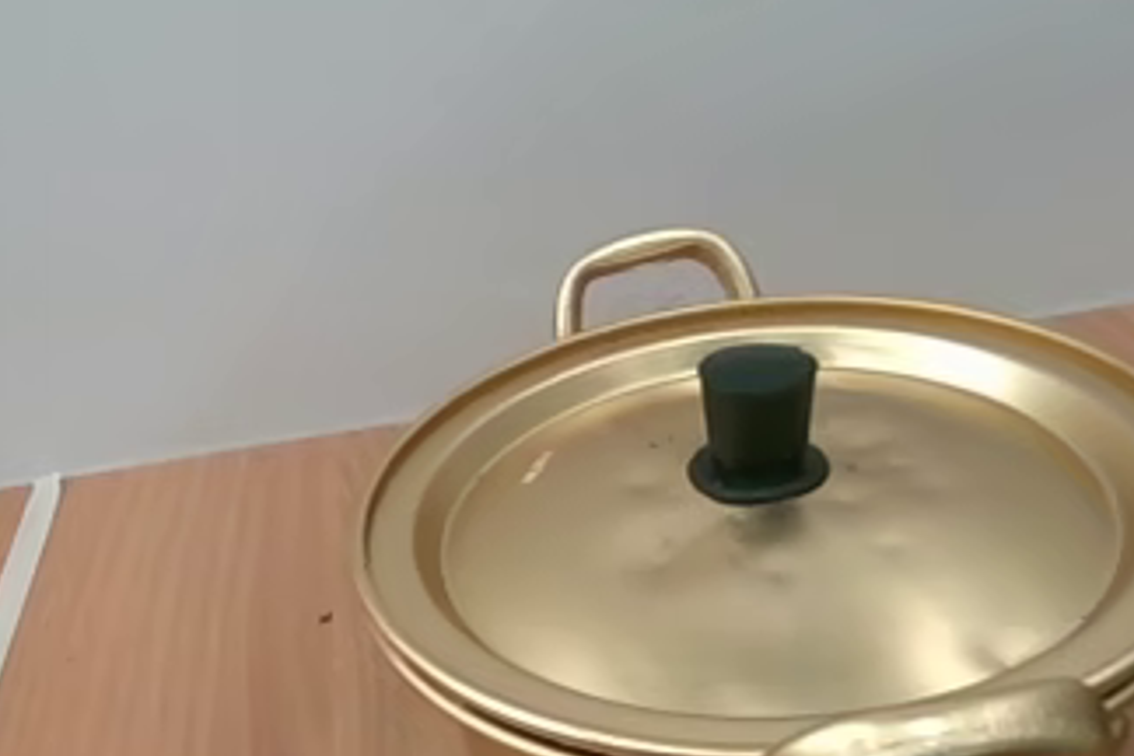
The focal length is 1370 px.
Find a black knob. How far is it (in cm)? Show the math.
Location: (761, 421)
Endpoints: (757, 344), (757, 505)
Size in the image = 505 - 344 = 161 px
True size: about 3.2 cm
Distance = focal length * true size / size in the image = 1370 * 3.2 / 161 = 27.2 cm
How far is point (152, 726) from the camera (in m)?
0.367
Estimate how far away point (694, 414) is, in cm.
30.5
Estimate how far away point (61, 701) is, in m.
0.384
